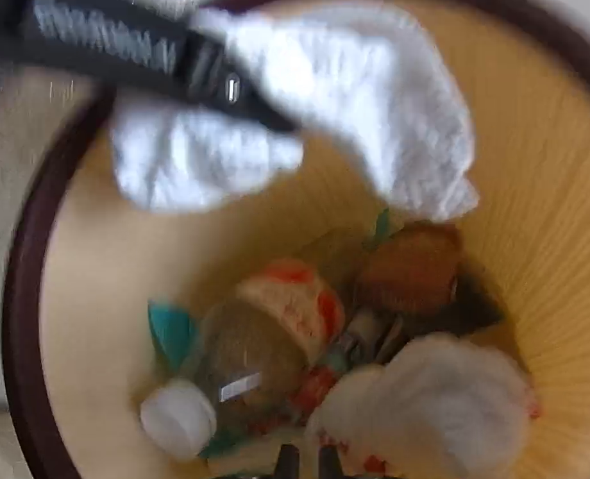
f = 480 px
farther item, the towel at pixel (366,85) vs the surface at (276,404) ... the surface at (276,404)
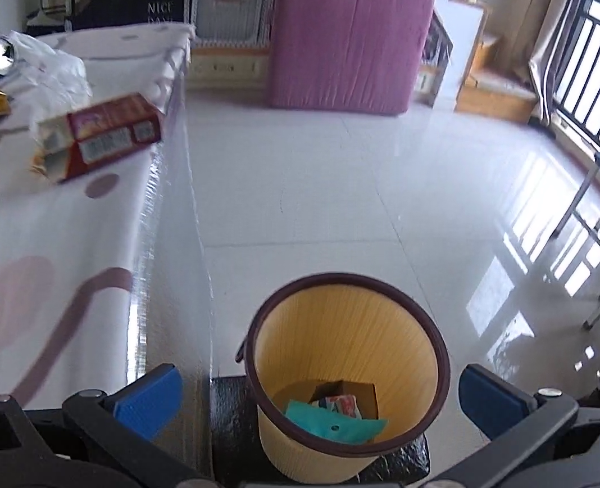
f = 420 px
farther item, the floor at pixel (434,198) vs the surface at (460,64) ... the surface at (460,64)
